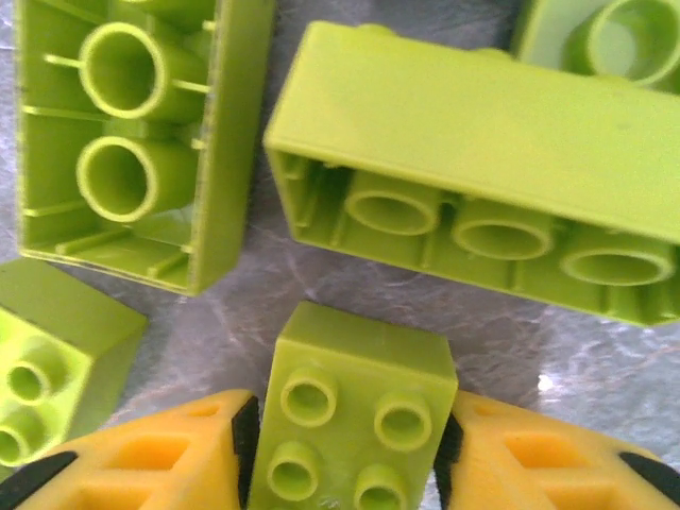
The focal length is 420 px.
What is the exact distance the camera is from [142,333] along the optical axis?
95 mm

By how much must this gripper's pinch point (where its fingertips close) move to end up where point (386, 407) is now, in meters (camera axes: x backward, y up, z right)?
(0.025, 0.009, 0.007)

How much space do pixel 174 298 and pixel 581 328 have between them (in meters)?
0.087

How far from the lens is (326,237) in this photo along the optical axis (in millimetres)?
70

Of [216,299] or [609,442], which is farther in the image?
[216,299]

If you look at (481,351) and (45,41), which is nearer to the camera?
(45,41)

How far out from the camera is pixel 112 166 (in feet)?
0.224

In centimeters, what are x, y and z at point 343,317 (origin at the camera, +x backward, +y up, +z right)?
(-8.5, -1.3, 0.0)

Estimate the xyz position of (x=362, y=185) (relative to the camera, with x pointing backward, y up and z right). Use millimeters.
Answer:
(-55, 9, 2)

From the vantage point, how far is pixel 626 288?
0.069 metres

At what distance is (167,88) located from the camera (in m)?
0.061

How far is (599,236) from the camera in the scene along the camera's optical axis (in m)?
0.054

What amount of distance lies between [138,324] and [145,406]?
0.080 feet

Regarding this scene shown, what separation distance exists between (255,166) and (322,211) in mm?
22

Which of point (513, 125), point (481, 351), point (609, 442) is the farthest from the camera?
point (481, 351)

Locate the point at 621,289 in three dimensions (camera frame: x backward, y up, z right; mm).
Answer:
(-69, -6, 46)

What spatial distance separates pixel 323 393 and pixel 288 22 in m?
0.068

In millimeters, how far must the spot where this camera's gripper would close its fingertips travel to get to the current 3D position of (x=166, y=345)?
44

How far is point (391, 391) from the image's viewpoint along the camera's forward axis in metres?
0.071

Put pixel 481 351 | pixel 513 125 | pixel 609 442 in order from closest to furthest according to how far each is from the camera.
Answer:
1. pixel 513 125
2. pixel 609 442
3. pixel 481 351

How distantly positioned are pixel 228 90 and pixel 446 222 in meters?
0.041

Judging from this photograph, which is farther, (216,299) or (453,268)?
(216,299)

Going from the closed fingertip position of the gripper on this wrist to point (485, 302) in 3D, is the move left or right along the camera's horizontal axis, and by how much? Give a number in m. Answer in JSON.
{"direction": "right", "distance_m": 0.028}

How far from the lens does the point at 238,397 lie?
0.279 ft

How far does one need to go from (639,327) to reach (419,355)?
0.148 feet

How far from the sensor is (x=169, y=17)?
65mm
